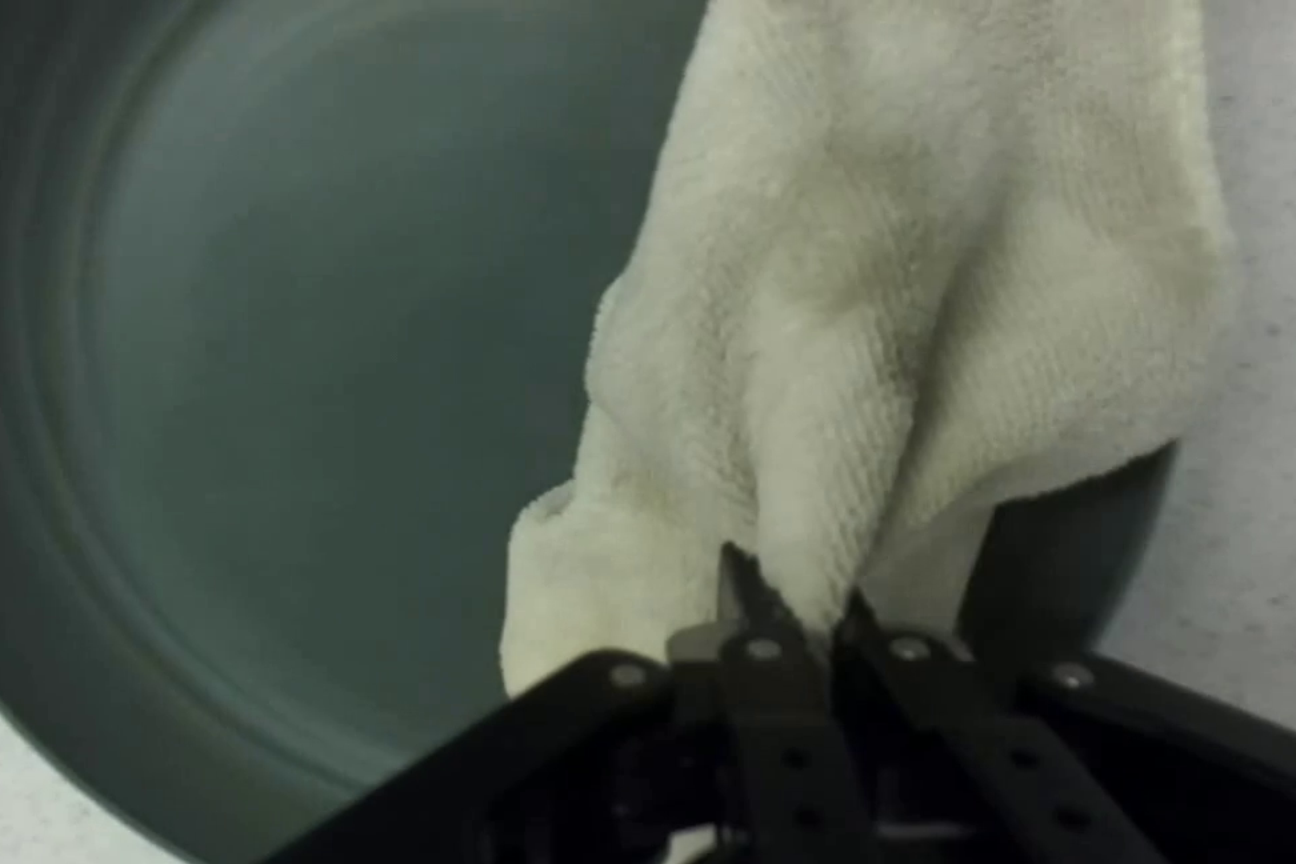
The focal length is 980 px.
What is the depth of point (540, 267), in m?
0.206
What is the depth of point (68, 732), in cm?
21.6
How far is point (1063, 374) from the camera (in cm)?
14.9
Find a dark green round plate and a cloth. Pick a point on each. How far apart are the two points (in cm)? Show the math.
Dark green round plate: at (224, 231), depth ≈ 20.6 cm
Cloth: at (912, 315), depth ≈ 15.0 cm
Gap in the image plane ≈ 12.9 cm
Depth gap = 20.6 - 15.0 = 5.6 cm
Distance = √(gap in the image plane² + depth gap²) = √(12.9² + 5.6²) = 14.1 cm
